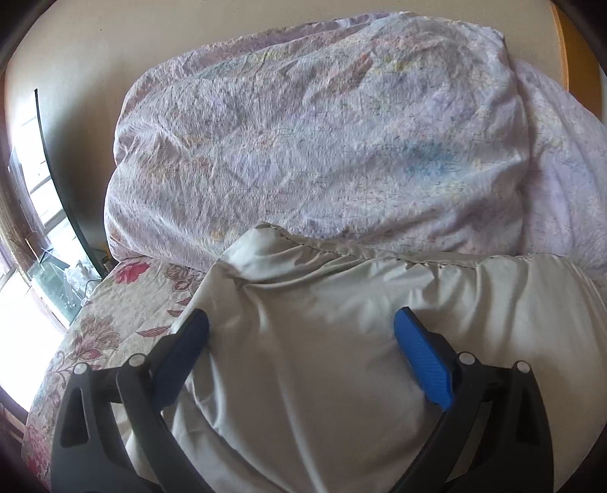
Check if the surface at (492,231) is closer to camera than the surface at (162,240). True or false? Answer: True.
distance from camera to the surface at (115,175), in cm? Answer: 28.5 cm.
Need the farther of the duvet at (323,152) and the surface at (132,111) from the camera. Answer: The surface at (132,111).
Say the depth of the surface at (439,120). Give it in cm. Answer: 16.3 cm.
Depth reading at the surface at (130,224), in cm? Answer: 27.1 cm.
Depth to the surface at (302,180), please. Give it in cm. Answer: 22.0 cm.
